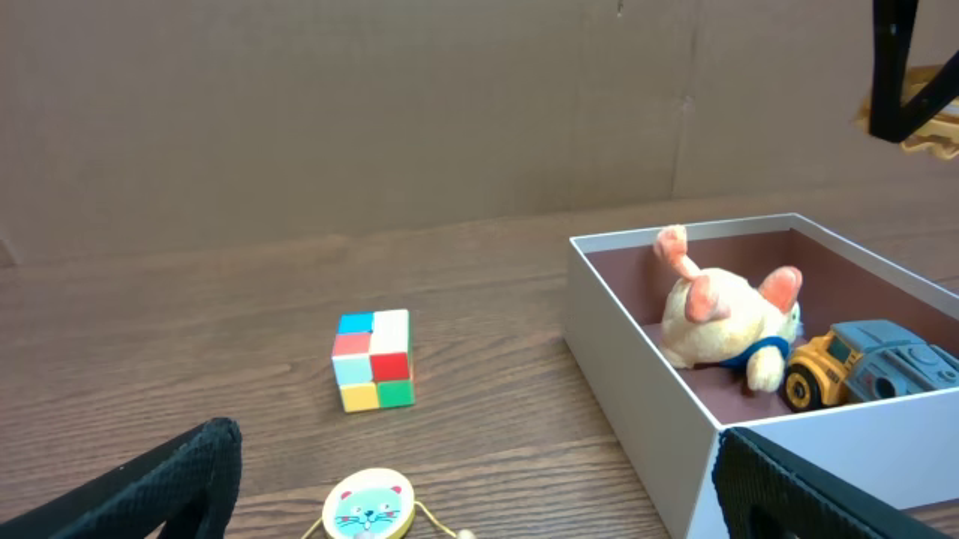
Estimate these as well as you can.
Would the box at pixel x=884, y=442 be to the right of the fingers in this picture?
Yes
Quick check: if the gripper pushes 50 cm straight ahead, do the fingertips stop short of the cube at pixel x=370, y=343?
No
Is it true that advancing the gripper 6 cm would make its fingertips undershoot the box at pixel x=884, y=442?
Yes
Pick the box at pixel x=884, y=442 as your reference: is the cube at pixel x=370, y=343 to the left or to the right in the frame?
Left
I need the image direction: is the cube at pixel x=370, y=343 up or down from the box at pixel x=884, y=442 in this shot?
Up
